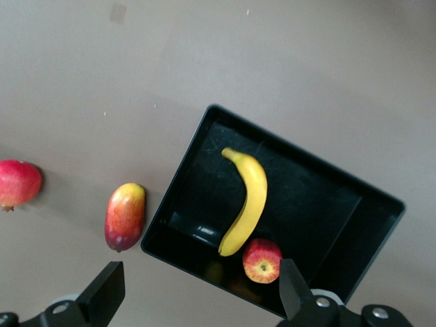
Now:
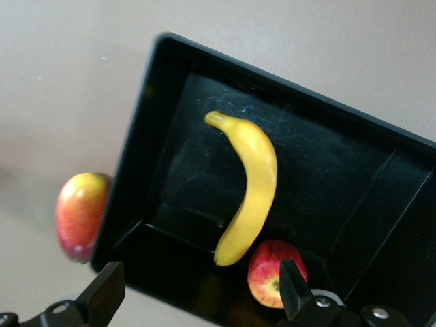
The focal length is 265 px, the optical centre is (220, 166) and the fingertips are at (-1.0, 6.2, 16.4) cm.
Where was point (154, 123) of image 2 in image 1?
[192, 153]
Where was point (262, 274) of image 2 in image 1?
[255, 258]
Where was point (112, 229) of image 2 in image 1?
[153, 224]
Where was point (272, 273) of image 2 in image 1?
[261, 258]
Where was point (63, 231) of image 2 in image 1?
[111, 225]
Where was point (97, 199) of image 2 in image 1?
[139, 202]
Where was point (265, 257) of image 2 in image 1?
[256, 247]
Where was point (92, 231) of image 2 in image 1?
[134, 225]
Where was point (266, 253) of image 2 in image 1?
[257, 244]
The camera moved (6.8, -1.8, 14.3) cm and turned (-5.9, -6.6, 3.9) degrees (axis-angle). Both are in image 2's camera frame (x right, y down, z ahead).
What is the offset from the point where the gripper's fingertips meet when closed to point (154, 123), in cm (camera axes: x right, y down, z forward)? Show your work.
In image 1: (192, 153)
Lens distortion: small
Corrected for the turn = (192, 153) rotated by (5.9, 6.6, -3.9) degrees = (221, 126)
Shift in x = 221 - 154 = 67 px
Pixels from centre = 221 - 220 = 1 px
Depth = (focal length * move right - pixels from centre * move ahead) / shift = (265 * 6.8 - 1 * 14.3) / 67 = (1802 - 14.3) / 67 = 1787.7 / 67 = 26.7 cm
Right of the camera = (x - centre x) * depth / focal length = (154 - 220) * 26.7 / 265 = -6.6 cm
Down from the camera = (y - centre y) * depth / focal length = (123 - 166) * 26.7 / 265 = -4.3 cm
From the fingertips = (right, down, depth) - fingertips = (-6.6, -4.3, 26.7) - (-1.0, 6.2, 16.4) = (-5.6, -10.5, 10.3) cm
Between the fingers? no
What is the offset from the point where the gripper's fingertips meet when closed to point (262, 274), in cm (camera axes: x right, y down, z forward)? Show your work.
In image 1: (255, 258)
Lens distortion: small
Corrected for the turn = (255, 258) rotated by (5.9, 6.6, -3.9) degrees = (290, 227)
Shift in y = 227 - 274 = -47 px
Pixels from centre = 227 - 166 = 61 px
Depth = (focal length * move down - pixels from centre * move ahead) / shift = (265 * (-1.8) - 61 * 14.3) / (-47) = (-477 - 872.3) / (-47) = -1349.3 / (-47) = 28.7 cm
Right of the camera ≈ 4.7 cm
Down from the camera ≈ 11.7 cm
From the fingertips = (right, down, depth) - fingertips = (4.7, 11.7, 28.7) - (-1.0, 6.2, 16.4) = (5.7, 5.5, 12.3) cm
Between the fingers? no
